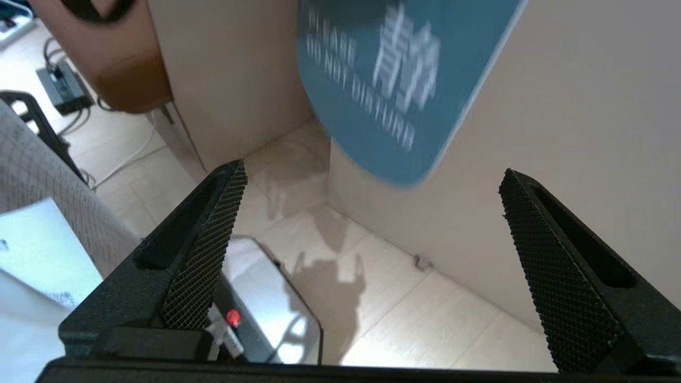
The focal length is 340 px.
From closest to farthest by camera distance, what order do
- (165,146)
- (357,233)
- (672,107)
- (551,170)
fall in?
(672,107) < (551,170) < (357,233) < (165,146)

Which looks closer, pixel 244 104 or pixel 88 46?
pixel 88 46

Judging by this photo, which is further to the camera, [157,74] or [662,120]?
[157,74]

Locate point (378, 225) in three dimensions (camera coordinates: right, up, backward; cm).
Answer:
(10.1, -8.2, -88.7)

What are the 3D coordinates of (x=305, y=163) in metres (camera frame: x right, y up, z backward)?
(-0.106, 0.094, -1.077)

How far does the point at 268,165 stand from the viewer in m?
1.075

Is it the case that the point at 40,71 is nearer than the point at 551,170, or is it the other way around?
the point at 551,170

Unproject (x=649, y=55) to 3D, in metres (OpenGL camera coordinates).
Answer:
(0.292, 0.130, -0.317)

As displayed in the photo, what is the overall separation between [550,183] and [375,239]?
1.702ft

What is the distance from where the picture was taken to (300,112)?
44.95 inches

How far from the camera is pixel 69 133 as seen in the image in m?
1.156

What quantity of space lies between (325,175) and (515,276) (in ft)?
1.917

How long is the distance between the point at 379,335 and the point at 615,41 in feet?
2.339

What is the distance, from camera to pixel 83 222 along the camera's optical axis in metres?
0.280

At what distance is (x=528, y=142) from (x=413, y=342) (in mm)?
555

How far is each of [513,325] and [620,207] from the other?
18.92 inches

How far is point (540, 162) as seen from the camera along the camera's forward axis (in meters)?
0.463

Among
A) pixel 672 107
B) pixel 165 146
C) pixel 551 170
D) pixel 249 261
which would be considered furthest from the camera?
pixel 165 146

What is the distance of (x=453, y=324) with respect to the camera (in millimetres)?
825

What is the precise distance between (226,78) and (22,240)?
2.546ft

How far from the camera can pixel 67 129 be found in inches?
45.99

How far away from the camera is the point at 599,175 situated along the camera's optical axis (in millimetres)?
428

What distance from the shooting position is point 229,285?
661mm
